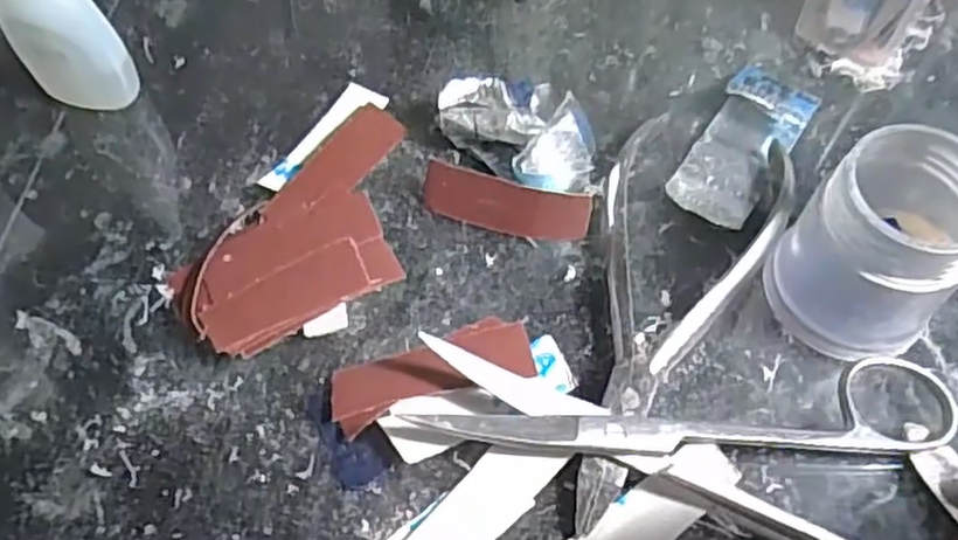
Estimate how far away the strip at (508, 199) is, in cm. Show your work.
Edges: (423, 185), (589, 224)
True size ~ 5.0 cm
Apparent size = sqrt((589 - 423)**2 + (224 - 185)**2) = 171 px
Focal length ~ 800 px
Depth = focal length * true size / apparent size = 800 * 5.0 / 171 = 23.4 cm
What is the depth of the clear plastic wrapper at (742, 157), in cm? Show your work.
Edges: (781, 82), (697, 216)
True size ~ 4.9 cm
Apparent size = sqrt((781 - 697)**2 + (216 - 82)**2) = 158 px
Depth = focal length * true size / apparent size = 800 * 4.9 / 158 = 24.8 cm
